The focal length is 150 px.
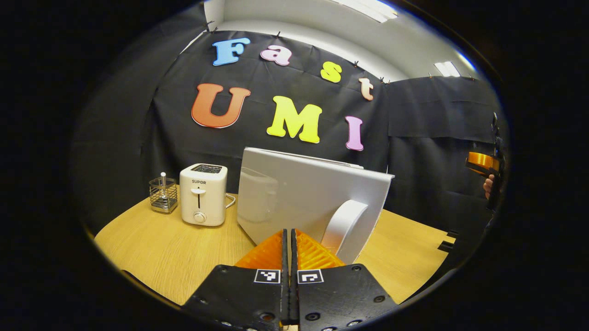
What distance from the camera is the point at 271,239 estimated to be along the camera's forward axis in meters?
0.119

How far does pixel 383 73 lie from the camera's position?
104.7 centimetres

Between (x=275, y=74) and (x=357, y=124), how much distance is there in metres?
0.680

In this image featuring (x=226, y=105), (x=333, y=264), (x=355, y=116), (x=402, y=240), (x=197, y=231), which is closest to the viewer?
(x=333, y=264)

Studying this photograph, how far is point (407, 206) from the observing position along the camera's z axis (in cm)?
88.8

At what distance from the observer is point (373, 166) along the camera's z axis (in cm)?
104.7

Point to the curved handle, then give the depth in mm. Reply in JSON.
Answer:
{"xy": [344, 225], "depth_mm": 115}

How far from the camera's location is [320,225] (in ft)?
0.507

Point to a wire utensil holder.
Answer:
[163, 195]

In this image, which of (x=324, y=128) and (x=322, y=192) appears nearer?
(x=322, y=192)

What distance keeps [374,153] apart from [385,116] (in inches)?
16.19

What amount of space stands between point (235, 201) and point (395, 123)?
4.433 ft

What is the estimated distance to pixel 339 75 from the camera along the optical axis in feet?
2.939

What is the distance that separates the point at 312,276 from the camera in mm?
61

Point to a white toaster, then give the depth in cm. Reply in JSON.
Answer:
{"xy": [203, 195], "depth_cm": 30.0}

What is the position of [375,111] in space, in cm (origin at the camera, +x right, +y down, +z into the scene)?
(69.8, -53.7, 101.2)

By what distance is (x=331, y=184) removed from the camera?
153mm

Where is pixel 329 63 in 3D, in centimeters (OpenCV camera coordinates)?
(28.9, -93.0, 84.7)

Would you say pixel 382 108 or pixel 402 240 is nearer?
pixel 402 240

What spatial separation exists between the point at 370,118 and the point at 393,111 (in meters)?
0.324
